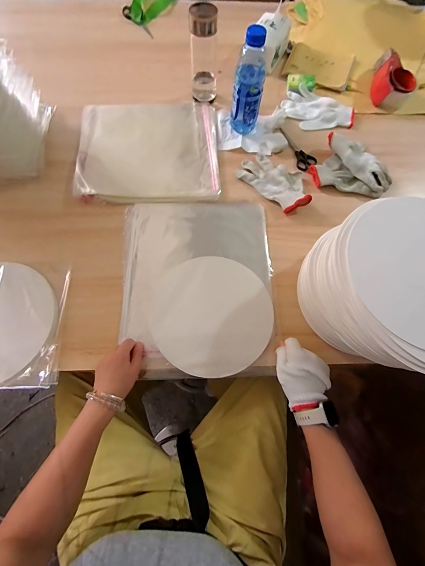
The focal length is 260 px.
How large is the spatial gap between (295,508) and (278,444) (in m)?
0.338

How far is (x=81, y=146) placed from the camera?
642 mm

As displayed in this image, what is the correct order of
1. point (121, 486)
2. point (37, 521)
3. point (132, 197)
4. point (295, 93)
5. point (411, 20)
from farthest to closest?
point (411, 20)
point (295, 93)
point (132, 197)
point (121, 486)
point (37, 521)

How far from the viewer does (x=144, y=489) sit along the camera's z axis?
44.6 centimetres

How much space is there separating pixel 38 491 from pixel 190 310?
0.341 metres

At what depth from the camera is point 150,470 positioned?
466 mm

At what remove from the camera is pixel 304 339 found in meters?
0.501

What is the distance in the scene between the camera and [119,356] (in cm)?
43.3

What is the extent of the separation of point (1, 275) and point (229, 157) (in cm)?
56.9

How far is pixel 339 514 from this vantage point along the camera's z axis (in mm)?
344

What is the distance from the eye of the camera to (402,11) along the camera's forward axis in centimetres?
85.2

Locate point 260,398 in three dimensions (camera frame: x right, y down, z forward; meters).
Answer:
(0.099, 0.239, 0.531)

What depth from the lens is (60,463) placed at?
14.13 inches

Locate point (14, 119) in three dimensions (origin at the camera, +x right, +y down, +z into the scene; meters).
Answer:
(-0.430, -0.357, 0.558)

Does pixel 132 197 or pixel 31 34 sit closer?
pixel 132 197

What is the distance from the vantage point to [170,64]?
2.586 ft

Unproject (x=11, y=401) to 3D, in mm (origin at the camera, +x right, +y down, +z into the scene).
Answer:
(-893, 529, 1140)

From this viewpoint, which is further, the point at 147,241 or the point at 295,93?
the point at 295,93

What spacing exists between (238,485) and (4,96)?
2.938 ft

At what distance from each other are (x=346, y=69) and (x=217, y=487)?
43.31 inches

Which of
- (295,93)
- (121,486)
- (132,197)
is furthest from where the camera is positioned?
(295,93)

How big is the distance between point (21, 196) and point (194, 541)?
2.315 ft
